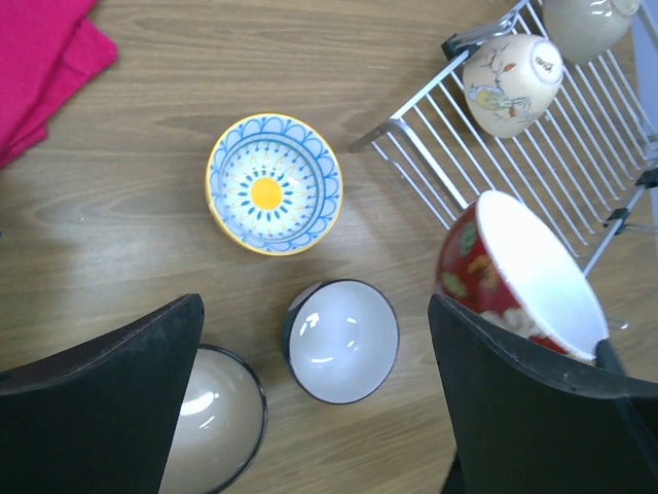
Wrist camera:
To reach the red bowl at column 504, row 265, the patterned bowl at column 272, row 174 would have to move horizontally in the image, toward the right.
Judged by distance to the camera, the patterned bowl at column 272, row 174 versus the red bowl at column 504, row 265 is farther.
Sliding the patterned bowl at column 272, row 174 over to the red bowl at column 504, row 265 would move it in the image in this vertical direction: down.
